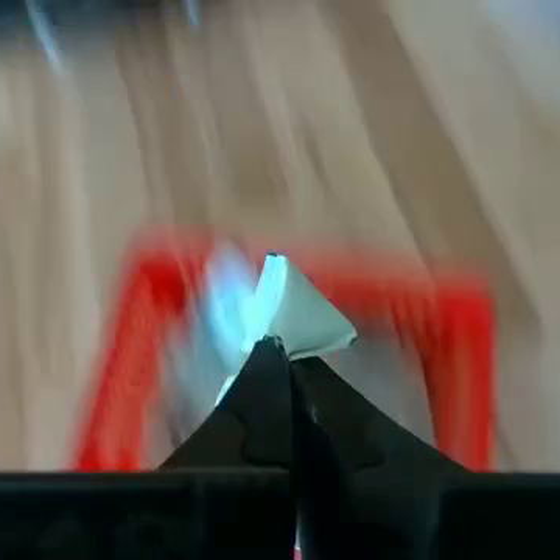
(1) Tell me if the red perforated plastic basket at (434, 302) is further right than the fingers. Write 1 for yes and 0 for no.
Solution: 1
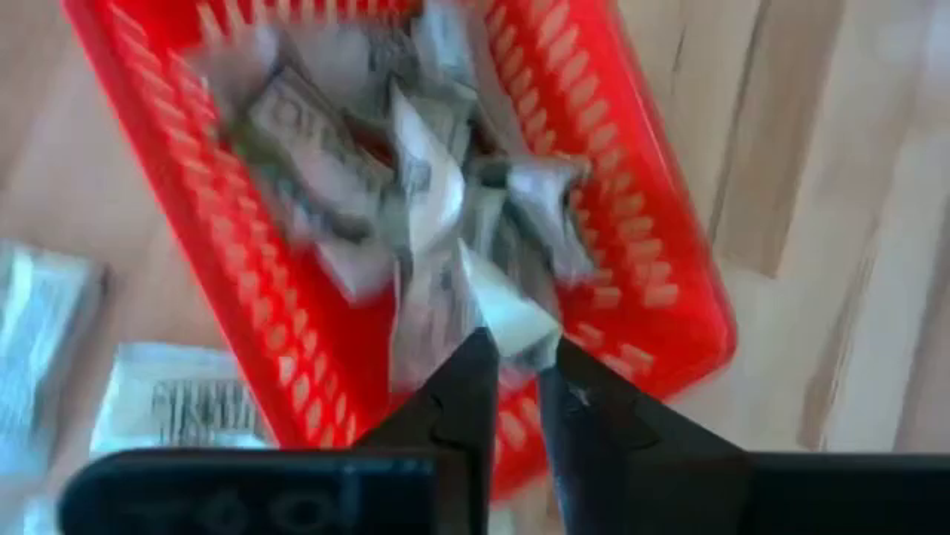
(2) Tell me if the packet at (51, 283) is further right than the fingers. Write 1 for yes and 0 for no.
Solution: 0
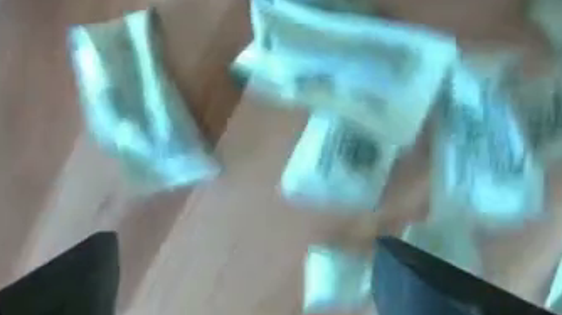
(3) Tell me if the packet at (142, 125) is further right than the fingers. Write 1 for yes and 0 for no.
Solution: 0
